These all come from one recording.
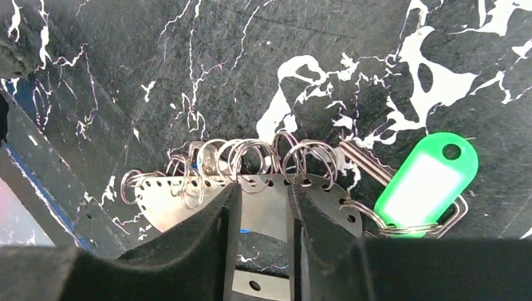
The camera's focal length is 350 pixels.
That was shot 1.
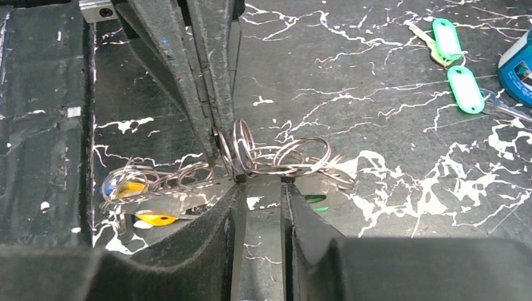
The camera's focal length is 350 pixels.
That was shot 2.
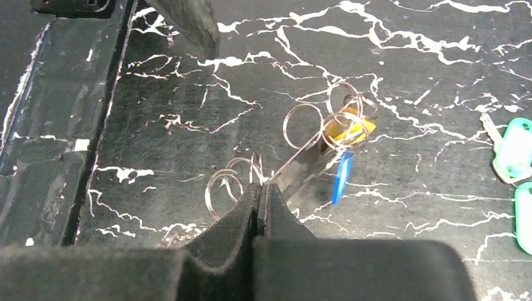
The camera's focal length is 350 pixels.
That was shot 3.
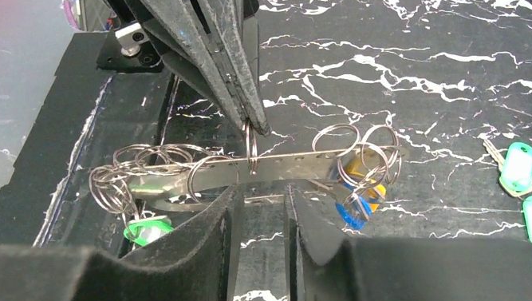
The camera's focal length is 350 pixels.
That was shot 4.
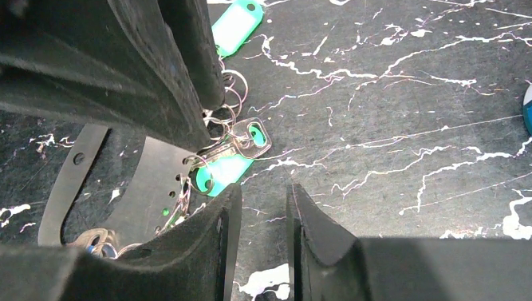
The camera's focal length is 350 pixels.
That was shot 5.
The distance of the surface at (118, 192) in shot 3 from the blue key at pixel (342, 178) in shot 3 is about 157 mm.
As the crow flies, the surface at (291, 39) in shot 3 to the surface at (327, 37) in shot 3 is 29 mm.
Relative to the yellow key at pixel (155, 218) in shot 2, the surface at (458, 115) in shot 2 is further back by 45 mm.
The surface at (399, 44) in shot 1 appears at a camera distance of 118 mm.
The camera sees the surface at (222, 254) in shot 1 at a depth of 119 mm.
